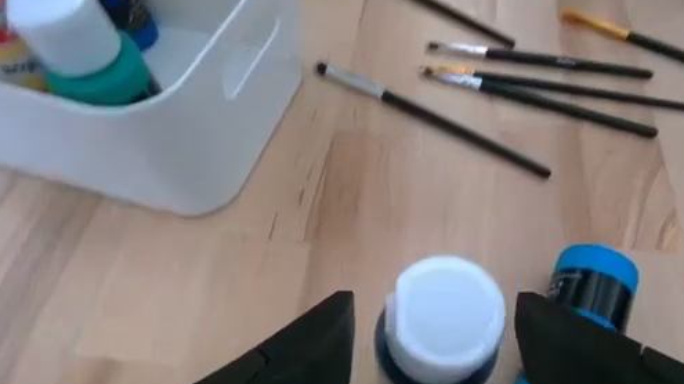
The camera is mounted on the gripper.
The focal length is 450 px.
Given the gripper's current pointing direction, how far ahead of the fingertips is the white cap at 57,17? about 0.057 meters
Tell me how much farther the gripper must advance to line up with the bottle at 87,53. about 0.064 meters
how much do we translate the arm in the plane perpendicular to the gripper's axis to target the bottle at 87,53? left by 0.115 meters; up by 0.063 meters
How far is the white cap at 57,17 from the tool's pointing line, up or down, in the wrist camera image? up by 0.073 meters
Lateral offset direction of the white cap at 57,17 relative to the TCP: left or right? left
